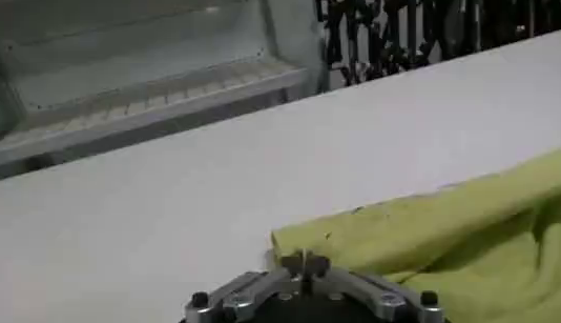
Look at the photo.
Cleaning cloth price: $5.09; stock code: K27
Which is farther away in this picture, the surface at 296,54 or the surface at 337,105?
The surface at 296,54.

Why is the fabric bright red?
It isn't red; it's yellow-green.

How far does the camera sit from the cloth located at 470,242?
Approximately 24.0 centimeters.

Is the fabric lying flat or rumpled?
The fabric is rumpled, with folds on the right side.

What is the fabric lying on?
A plain white tabletop.

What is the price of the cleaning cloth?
$5.09

